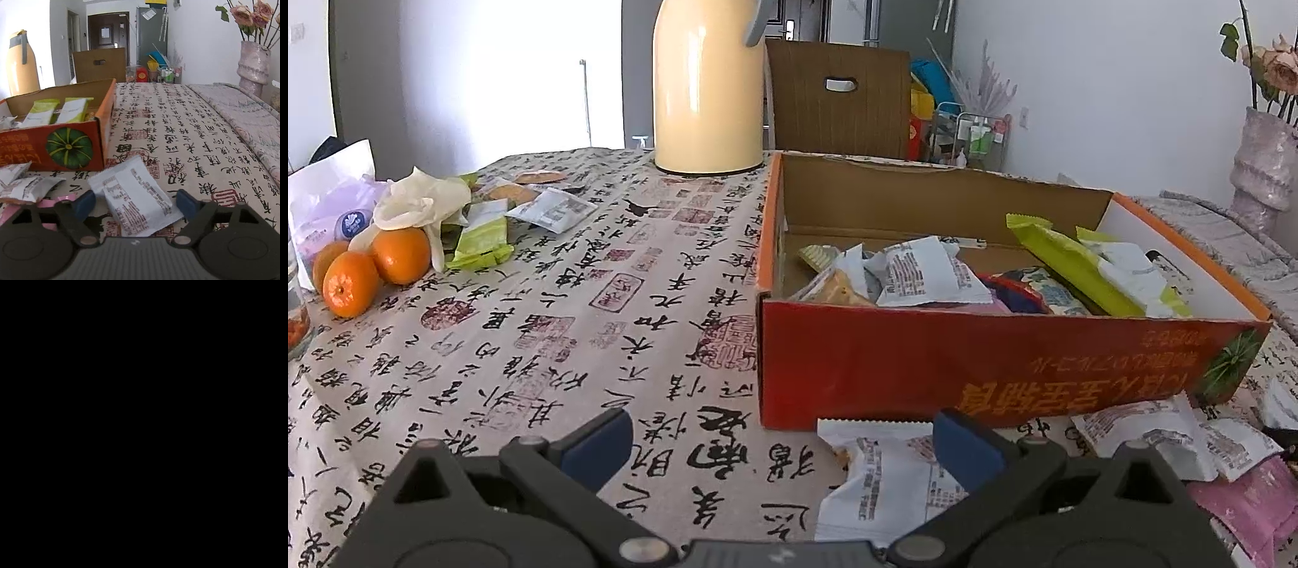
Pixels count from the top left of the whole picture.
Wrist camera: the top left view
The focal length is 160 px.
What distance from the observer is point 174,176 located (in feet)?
0.613

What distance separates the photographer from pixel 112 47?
13.419ft

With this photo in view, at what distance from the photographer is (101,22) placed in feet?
11.919

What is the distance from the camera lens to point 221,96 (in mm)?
465

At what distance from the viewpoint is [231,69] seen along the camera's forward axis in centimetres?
78.8

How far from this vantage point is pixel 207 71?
1134 mm

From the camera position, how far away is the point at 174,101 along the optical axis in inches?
16.94

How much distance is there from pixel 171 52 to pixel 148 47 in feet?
1.831

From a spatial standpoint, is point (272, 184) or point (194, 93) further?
point (194, 93)

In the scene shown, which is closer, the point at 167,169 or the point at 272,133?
the point at 167,169

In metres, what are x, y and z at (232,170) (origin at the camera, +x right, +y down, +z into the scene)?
(0.128, 0.039, 0.192)

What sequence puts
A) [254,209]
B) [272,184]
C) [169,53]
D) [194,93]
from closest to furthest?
[254,209] → [272,184] → [194,93] → [169,53]

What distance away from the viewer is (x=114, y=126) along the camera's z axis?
294mm

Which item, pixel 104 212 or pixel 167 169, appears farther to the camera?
pixel 167 169

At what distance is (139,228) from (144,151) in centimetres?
13.1

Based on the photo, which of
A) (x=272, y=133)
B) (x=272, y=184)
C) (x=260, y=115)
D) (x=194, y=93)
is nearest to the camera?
(x=272, y=184)

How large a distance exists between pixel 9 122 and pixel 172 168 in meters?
0.315

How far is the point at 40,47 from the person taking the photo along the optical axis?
6.690 ft

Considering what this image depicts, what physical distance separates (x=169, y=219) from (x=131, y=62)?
165.17 inches

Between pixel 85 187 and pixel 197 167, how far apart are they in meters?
0.142

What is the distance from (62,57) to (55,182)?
3322 mm

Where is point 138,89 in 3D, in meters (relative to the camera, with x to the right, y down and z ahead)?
(-0.006, -0.178, 0.541)

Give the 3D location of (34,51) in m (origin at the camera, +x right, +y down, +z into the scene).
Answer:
(-1.819, -1.623, 2.059)
